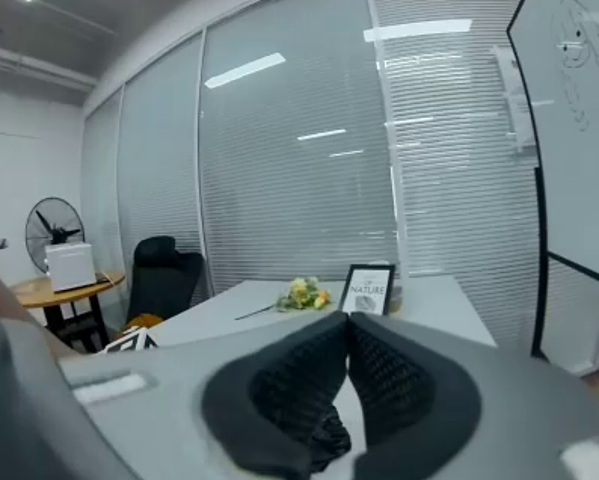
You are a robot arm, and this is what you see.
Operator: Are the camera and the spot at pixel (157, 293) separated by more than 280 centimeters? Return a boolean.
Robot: False
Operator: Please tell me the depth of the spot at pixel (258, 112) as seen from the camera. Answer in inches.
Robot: 43.1 inches.
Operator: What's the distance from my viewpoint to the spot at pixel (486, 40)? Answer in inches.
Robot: 22.1 inches.
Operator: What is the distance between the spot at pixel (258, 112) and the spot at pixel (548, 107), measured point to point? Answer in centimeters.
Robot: 127.2 centimeters.
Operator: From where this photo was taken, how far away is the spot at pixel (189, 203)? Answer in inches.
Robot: 55.2 inches.
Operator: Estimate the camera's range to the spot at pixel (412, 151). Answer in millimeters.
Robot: 826 millimeters.
